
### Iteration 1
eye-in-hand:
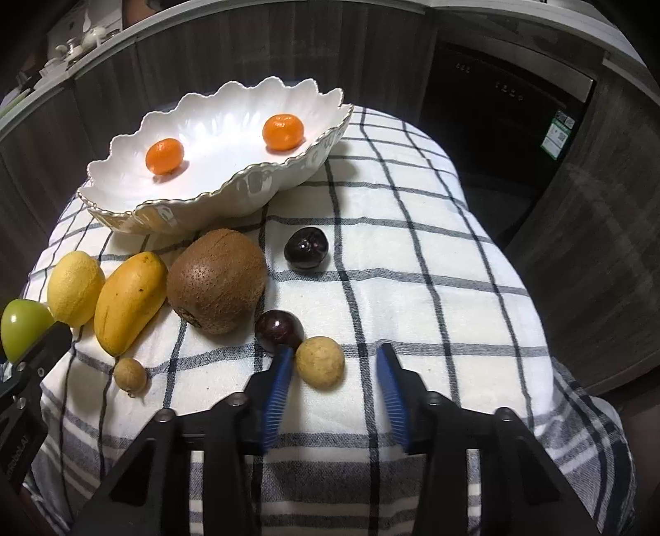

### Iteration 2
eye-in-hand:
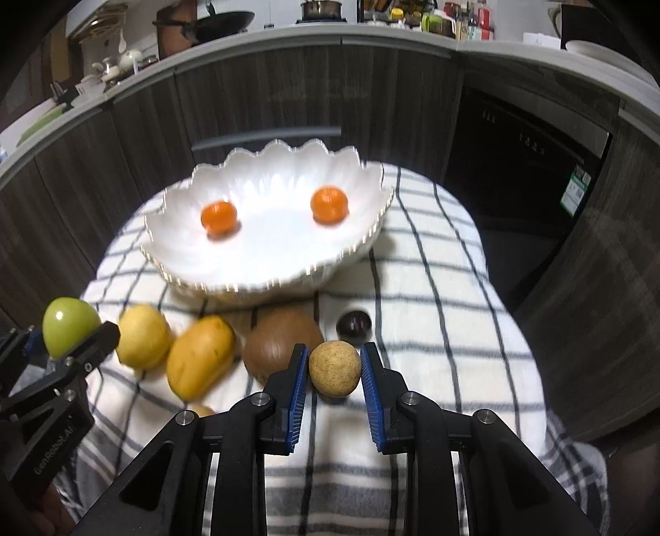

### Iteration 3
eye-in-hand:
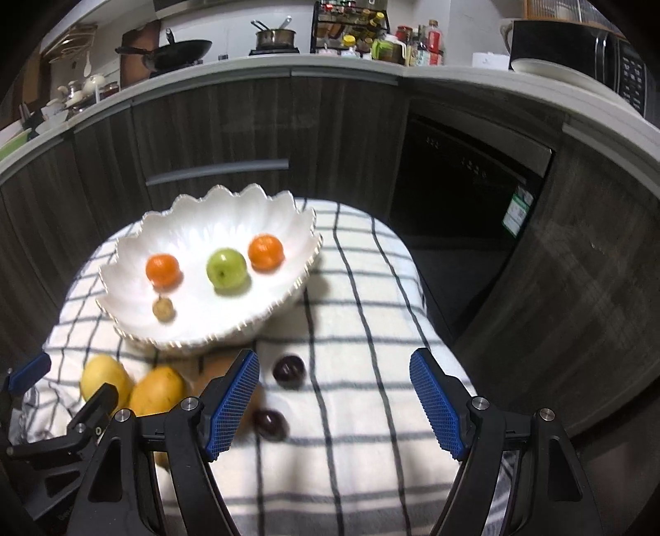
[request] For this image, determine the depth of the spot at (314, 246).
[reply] Approx. 26.7 centimetres.
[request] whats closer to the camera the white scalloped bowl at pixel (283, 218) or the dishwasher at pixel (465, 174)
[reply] The white scalloped bowl.
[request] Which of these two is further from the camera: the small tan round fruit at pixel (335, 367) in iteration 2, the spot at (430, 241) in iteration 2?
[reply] The spot at (430, 241) in iteration 2.
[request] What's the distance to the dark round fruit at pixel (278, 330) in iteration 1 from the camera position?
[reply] Approx. 12.8 centimetres.
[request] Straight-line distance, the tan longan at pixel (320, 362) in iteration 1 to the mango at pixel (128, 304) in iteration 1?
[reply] Approx. 12.4 centimetres.
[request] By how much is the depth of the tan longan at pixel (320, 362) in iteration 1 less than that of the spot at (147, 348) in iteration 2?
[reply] 4.8 centimetres.
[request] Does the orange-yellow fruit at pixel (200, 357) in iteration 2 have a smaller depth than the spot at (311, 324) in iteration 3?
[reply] Yes.
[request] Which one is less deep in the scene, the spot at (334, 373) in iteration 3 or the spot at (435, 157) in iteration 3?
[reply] The spot at (334, 373) in iteration 3.
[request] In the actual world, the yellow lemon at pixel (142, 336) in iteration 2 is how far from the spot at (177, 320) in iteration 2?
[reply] Approx. 6.2 centimetres.
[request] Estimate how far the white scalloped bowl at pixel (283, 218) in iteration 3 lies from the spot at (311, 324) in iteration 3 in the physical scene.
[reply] Approx. 16.2 centimetres.
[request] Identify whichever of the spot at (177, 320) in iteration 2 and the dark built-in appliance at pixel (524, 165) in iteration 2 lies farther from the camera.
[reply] The dark built-in appliance at pixel (524, 165) in iteration 2.
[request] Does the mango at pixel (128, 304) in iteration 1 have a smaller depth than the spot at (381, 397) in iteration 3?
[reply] Yes.
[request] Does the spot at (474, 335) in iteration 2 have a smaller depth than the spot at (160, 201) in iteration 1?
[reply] No.
